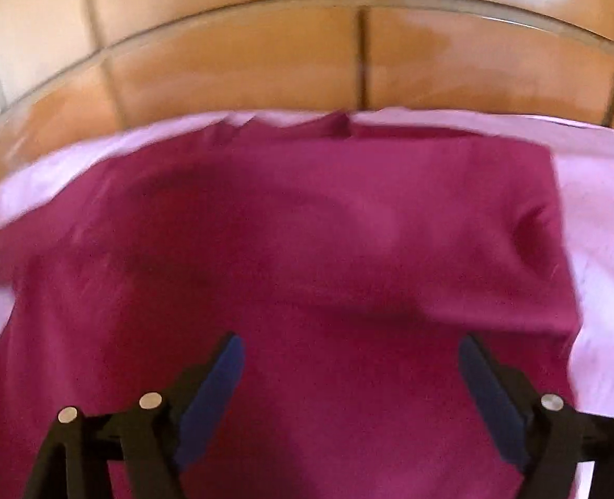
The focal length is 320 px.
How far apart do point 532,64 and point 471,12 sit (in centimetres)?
11.4

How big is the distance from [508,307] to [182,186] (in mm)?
207

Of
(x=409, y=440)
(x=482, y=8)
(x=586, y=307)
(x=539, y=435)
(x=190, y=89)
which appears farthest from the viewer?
(x=190, y=89)

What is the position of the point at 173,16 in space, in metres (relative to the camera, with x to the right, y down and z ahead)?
(-0.207, -0.334, 0.352)

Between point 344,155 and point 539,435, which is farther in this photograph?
point 344,155

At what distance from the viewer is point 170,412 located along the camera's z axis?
0.070 m

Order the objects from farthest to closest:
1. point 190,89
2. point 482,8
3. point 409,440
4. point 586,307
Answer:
point 190,89 → point 482,8 → point 586,307 → point 409,440

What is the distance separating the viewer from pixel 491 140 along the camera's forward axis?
19.4 cm

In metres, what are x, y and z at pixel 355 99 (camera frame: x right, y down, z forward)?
(0.063, -0.213, 0.421)

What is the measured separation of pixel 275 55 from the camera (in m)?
0.392

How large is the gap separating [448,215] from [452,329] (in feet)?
0.217

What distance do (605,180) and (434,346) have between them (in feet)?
0.851

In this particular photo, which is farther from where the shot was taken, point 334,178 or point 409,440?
point 334,178

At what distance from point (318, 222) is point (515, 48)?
0.387 m

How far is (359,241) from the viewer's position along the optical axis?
0.547ft

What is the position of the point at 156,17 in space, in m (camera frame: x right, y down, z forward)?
(-0.238, -0.341, 0.351)

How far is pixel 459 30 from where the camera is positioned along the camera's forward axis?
31.1 centimetres

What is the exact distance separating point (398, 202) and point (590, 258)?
14.6 centimetres

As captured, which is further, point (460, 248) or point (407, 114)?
point (407, 114)

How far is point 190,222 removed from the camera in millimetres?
188

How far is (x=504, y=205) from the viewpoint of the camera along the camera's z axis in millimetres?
167

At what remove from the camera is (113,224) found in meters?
0.202

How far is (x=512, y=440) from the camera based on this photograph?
0.191 ft
